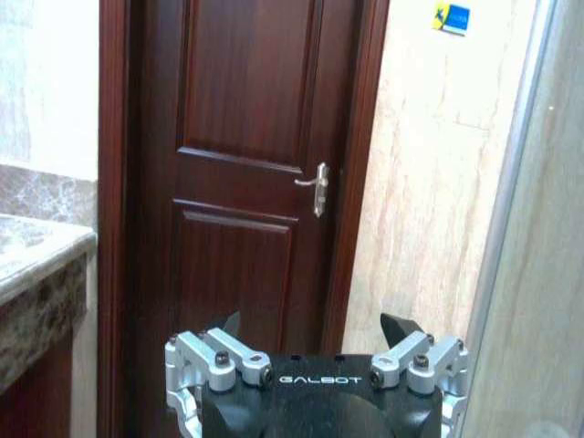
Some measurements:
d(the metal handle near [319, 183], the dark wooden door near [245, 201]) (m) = 0.264
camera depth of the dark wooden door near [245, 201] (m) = 1.036
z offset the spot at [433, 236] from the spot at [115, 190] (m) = 0.168
